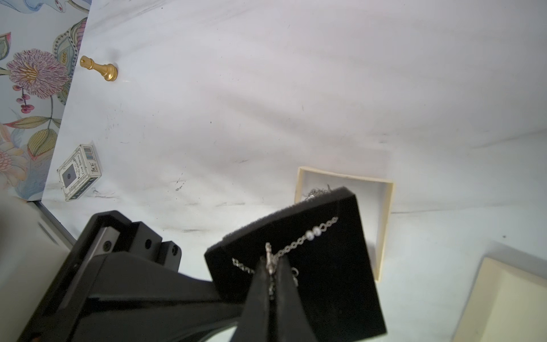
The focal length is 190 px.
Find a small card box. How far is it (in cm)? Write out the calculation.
Pixel: (78, 171)
Opposite edges: (62, 188), (95, 155)
Size in pixels = sqrt((95 - 62)^2 + (188 - 155)^2) = 47 px
Physical size: about 9.4 cm
Depth = focal length * physical size / size in pixels = 190 * 9.4 / 47 = 38.0 cm
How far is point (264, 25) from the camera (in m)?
0.253
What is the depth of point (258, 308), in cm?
6.5
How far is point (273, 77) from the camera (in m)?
0.246
